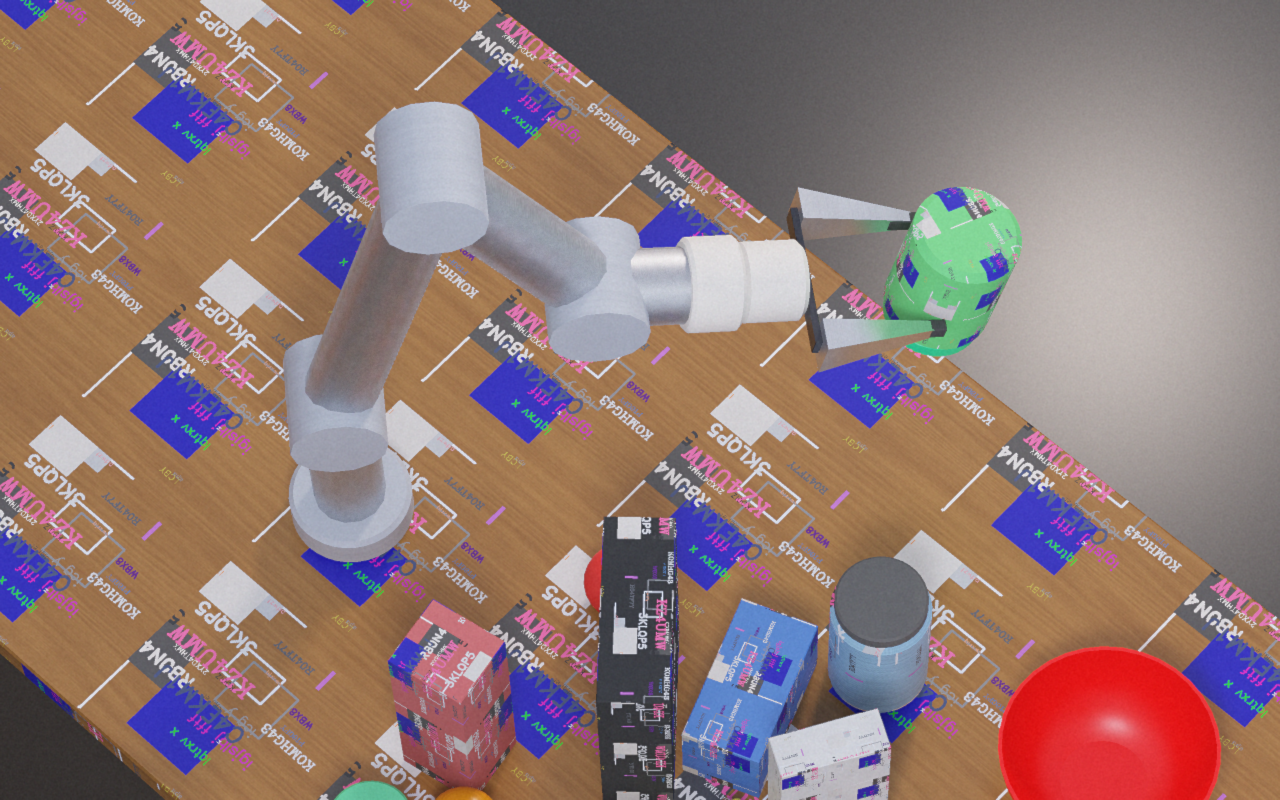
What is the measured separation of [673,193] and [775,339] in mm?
168

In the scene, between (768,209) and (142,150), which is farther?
(768,209)

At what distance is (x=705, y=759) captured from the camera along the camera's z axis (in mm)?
3873

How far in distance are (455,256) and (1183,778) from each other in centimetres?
77.8

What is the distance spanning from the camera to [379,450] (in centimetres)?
384.3

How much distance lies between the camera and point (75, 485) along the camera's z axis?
4.04 m

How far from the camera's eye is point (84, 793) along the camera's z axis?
4.62 m

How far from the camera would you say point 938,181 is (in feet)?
16.11

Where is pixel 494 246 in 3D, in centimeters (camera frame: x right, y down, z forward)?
(-10.8, -11.4, 358.9)

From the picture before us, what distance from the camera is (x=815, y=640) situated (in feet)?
12.79

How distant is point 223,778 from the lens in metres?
3.92

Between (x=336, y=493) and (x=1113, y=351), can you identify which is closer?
(x=336, y=493)

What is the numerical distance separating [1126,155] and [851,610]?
1.22 meters

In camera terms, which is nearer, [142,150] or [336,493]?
[336,493]

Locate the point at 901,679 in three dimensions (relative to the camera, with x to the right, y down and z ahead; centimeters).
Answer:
(21.0, 22.5, 387.5)

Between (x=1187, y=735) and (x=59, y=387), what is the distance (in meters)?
1.00

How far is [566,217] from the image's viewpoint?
4.15 m
